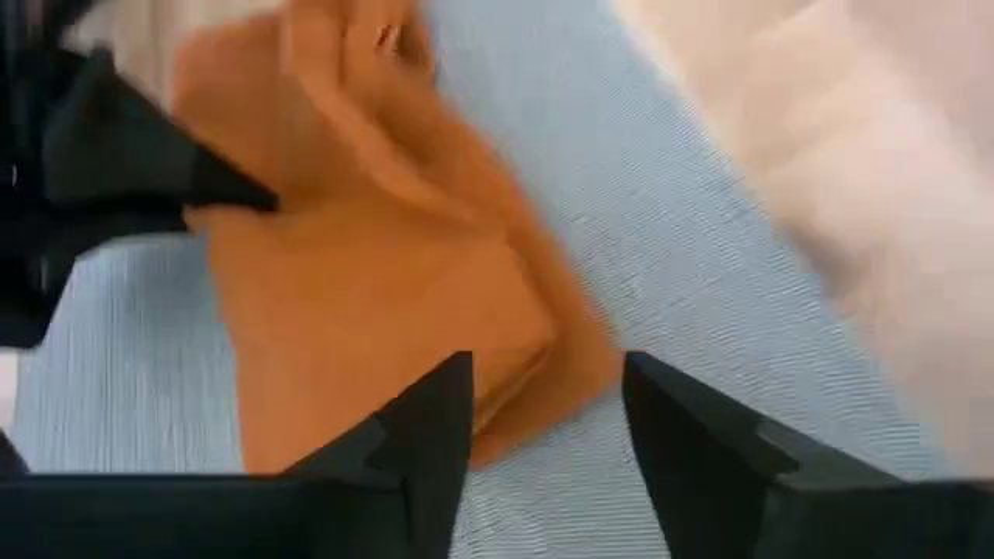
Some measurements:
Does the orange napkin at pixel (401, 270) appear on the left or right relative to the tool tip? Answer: Left.
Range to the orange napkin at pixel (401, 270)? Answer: About 16.7 centimetres.
